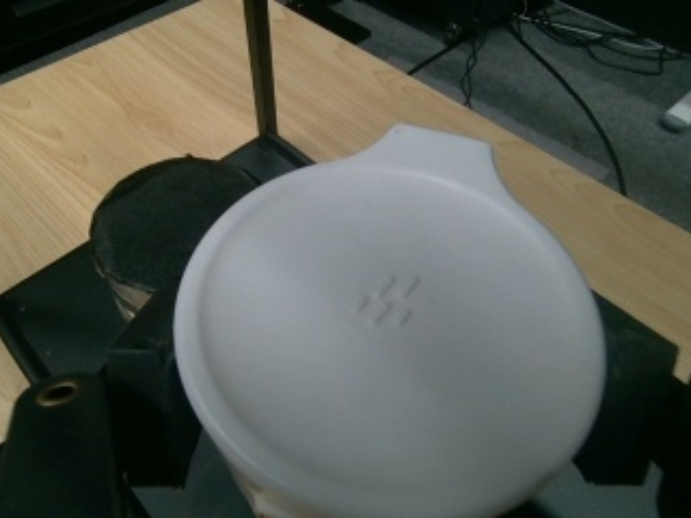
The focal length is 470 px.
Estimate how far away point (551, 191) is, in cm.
32.1
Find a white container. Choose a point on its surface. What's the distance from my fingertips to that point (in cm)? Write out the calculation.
Where the fingertips would meet: pixel (355, 295), depth ≈ 11.2 cm
White container: pixel (391, 350), depth ≈ 5.5 cm
Forward = object depth - fingertip depth = 5.5 - 11.2 = -5.7 cm
Right of the fingertips ≈ 0.0 cm
Down from the fingertips ≈ 0.2 cm
Straight-line distance = √(forward² + right² + down²) = √((-5.7)² + 0.0² + 0.2²) = 5.7 cm
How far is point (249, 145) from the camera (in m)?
0.320
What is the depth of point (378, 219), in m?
0.066
